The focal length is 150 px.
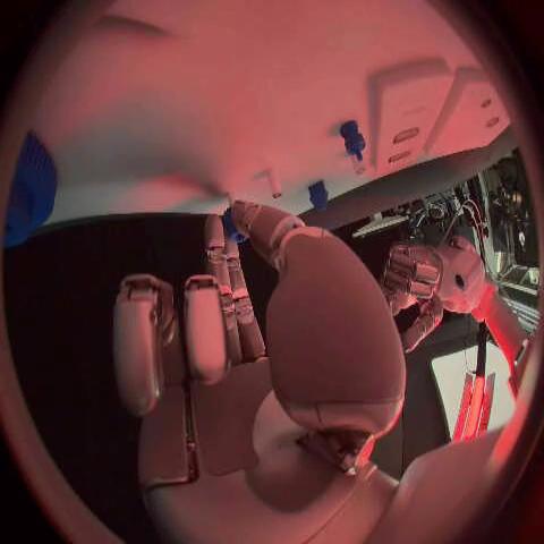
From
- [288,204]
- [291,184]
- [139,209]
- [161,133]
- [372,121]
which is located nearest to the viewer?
[161,133]

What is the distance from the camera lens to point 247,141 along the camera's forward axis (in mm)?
81

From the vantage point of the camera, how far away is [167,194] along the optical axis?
10.1cm

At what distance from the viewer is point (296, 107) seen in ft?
0.21

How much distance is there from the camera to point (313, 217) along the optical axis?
325mm

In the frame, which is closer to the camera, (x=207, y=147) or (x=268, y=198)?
(x=207, y=147)

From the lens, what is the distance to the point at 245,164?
0.340 ft

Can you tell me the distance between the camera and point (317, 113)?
0.226 ft

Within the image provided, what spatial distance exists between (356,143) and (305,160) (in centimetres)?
4.6

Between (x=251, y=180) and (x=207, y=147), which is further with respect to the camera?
(x=251, y=180)

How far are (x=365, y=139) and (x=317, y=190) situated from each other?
0.08m

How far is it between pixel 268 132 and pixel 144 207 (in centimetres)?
11.3

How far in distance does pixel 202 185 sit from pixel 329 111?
102 mm

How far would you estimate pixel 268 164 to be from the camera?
4.40 inches

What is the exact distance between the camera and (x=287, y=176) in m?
0.14

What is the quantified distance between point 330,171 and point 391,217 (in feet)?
5.07

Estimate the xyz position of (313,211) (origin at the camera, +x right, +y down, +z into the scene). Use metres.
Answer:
(0.090, -0.097, 0.285)

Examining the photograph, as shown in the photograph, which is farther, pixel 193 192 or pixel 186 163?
pixel 193 192

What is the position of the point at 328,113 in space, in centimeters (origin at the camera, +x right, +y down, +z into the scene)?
(3.6, -7.7, 6.9)

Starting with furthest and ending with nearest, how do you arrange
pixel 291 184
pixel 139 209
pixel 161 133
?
pixel 291 184, pixel 139 209, pixel 161 133

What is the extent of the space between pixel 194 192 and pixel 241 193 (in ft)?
0.16

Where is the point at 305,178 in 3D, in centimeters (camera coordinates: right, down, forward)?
(4.0, -8.1, 15.0)

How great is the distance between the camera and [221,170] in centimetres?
10.1
